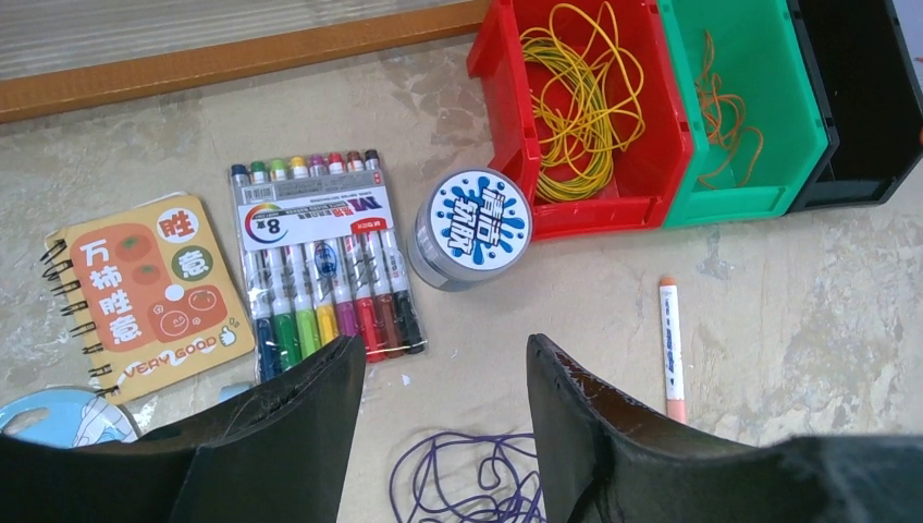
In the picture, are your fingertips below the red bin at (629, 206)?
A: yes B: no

A

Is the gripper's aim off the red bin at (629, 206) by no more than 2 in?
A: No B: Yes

A

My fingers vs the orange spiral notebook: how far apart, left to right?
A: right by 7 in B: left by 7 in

B

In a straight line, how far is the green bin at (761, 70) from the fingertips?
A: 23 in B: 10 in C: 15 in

C

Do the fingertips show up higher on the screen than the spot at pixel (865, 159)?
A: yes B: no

B

